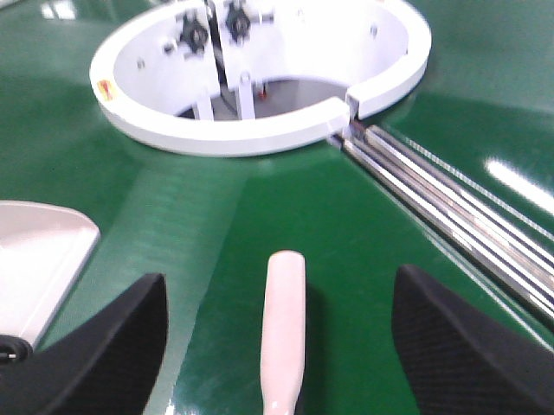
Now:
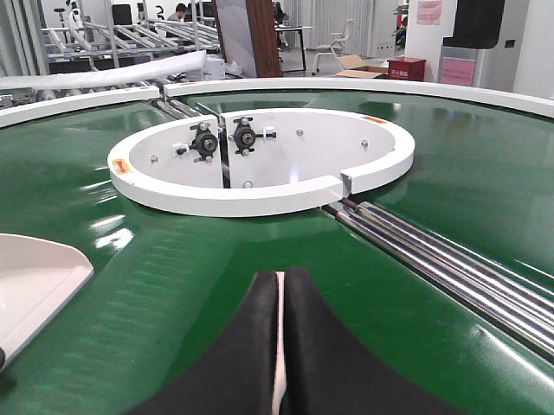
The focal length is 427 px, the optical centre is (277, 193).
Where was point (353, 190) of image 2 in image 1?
[360, 115]
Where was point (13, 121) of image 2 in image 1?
out of view
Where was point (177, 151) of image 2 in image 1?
[165, 50]
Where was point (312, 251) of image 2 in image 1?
[318, 198]
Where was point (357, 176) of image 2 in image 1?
[364, 101]
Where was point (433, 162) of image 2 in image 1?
[449, 62]
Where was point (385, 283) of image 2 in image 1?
[392, 238]
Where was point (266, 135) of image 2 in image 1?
[262, 19]
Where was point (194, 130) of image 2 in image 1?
[181, 22]
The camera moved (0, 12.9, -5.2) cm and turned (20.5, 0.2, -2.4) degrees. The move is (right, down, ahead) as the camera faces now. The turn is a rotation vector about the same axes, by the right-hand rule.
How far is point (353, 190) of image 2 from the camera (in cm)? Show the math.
In image 1: (360, 115)
Lens distortion: small
Without the rotation = (360, 115) rotated by (-20.5, -0.2, 2.4) degrees = (358, 273)
Disparity in y = 273 - 190 = 83 px
Pixels from centre = 273 - 193 = 80 px
Depth = (focal length * move down - pixels from centre * move ahead) / disparity = (427 * 12.9 - 80 * (-5.2)) / 83 = (5508.3 - (-416)) / 83 = 5924.3 / 83 = 71.4 cm
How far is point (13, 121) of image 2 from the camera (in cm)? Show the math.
In image 1: out of view, so can't triangulate
Depth ~ 124.2 cm
